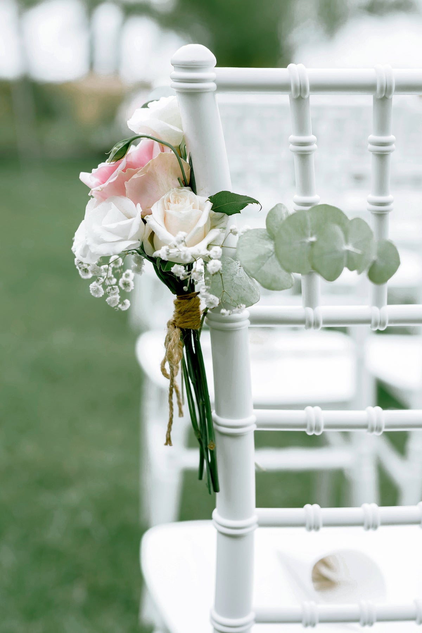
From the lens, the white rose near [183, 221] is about 72cm away.
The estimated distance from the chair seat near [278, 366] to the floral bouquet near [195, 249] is 103cm.
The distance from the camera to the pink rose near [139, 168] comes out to 75cm.
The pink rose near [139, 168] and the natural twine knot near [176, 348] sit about 15cm from each other.
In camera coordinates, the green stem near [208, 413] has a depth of 80cm.
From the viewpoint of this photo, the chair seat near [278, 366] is 173cm away.
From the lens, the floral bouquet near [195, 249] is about 72cm away.
